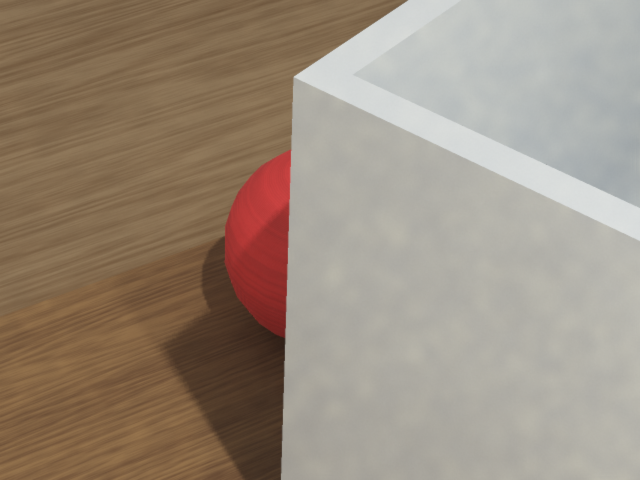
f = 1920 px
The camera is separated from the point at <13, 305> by 2.1 m.
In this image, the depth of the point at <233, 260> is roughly 0.6 m.
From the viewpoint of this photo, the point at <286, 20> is 2.6 m away.
